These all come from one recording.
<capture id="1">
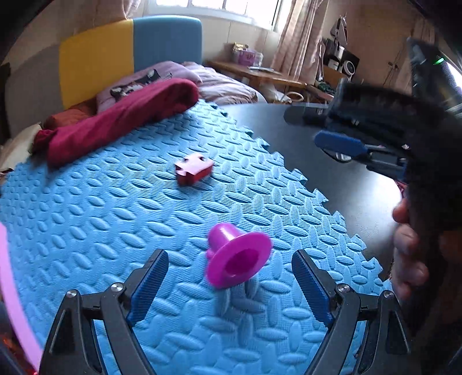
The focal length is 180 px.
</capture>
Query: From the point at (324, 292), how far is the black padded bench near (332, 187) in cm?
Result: Measured in 3D, the distance from the point at (324, 292) to the black padded bench near (332, 187) is 23.6 cm.
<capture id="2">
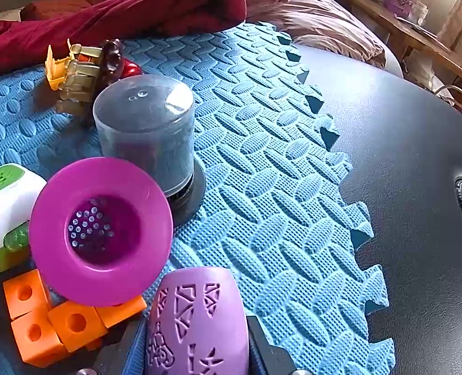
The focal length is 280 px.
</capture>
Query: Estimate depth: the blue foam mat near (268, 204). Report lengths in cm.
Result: The blue foam mat near (268, 204) sits 16.4 cm from the camera.
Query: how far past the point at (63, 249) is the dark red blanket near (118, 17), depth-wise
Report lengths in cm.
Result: The dark red blanket near (118, 17) is farther from the camera than the point at (63, 249) by 15.4 cm.
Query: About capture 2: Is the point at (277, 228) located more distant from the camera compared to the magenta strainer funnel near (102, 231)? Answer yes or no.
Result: Yes.
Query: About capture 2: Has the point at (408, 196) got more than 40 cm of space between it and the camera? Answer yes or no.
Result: No.
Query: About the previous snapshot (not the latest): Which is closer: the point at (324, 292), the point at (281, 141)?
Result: In the depth comparison of the point at (324, 292) and the point at (281, 141), the closer one is the point at (324, 292).
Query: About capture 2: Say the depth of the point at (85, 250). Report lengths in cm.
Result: The range from the camera to the point at (85, 250) is 9.2 cm.
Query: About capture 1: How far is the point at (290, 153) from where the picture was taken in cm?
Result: Relative to the camera, the point at (290, 153) sits at a depth of 30.0 cm.
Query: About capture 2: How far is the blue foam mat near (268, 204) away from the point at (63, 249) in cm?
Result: Straight-line distance, the blue foam mat near (268, 204) to the point at (63, 249): 11.4 cm.
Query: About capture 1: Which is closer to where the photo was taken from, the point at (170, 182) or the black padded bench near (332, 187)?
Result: Depth-wise, of the point at (170, 182) and the black padded bench near (332, 187), the nearer is the point at (170, 182).
